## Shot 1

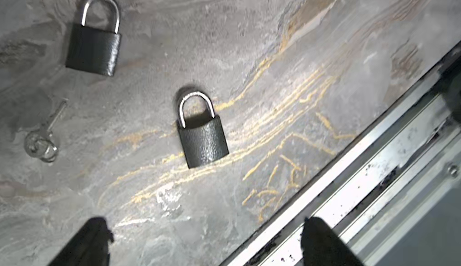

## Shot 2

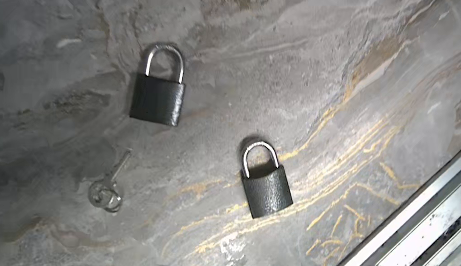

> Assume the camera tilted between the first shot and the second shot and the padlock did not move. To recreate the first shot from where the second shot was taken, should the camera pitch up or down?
down
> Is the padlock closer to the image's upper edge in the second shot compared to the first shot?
no
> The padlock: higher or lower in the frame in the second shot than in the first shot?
lower
